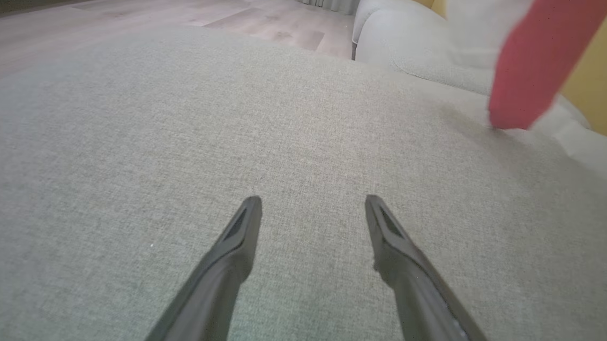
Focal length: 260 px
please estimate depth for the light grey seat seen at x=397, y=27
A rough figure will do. The light grey seat seen at x=397, y=27 sits about 92 centimeters away.
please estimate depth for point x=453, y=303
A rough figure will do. Point x=453, y=303 sits about 6 centimeters away.
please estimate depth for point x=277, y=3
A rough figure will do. Point x=277, y=3 sits about 282 centimeters away.
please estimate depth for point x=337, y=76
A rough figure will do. Point x=337, y=76 sits about 33 centimeters away.
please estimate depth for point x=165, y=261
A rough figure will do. Point x=165, y=261 sits about 13 centimeters away.
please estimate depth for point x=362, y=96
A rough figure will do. Point x=362, y=96 sits about 29 centimeters away.
